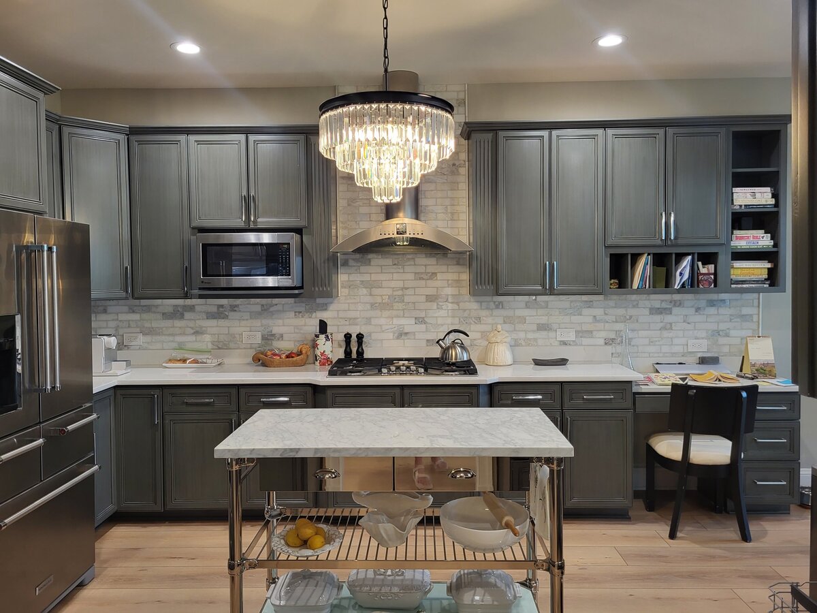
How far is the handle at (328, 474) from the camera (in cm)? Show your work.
Opposite edges: (314, 475), (339, 473)
True size ~ 9.7 cm
Size in pixels = sqrt((339 - 314)**2 + (475 - 473)**2) = 25 px
Focal length ~ 610 px
Depth = focal length * true size / size in pixels = 610 * 9.7 / 25 = 236.7 cm
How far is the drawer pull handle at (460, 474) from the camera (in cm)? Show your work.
Opposite edges: (448, 475), (476, 475)
True size ~ 10.0 cm
Size in pixels = 476 - 448 = 28 px
Depth = focal length * true size / size in pixels = 610 * 10.0 / 28 = 217.9 cm
